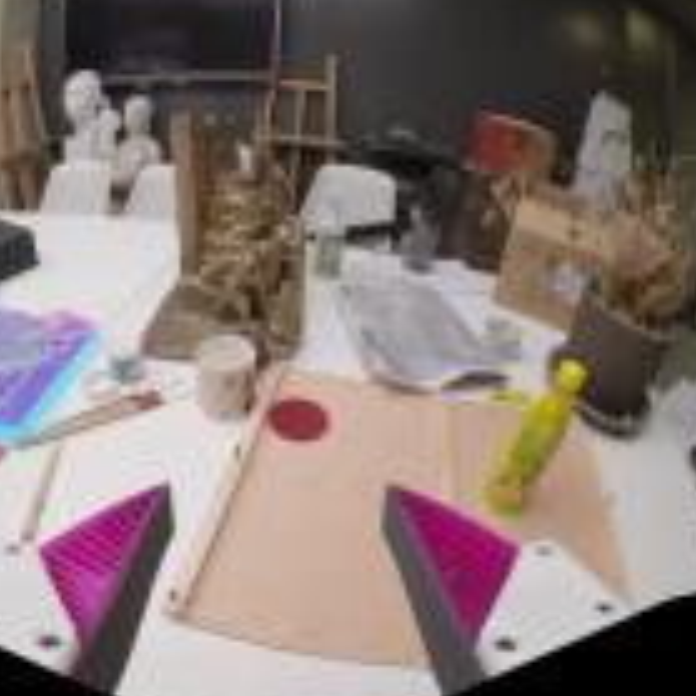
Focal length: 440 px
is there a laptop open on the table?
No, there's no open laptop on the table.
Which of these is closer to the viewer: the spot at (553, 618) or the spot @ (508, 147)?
The spot at (553, 618).
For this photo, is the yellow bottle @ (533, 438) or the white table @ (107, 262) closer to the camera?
The yellow bottle.
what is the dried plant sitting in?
It's in a dark grey pot on the right side of the table.
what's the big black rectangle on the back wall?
It looks like a wall-mounted TV screen, switched off.
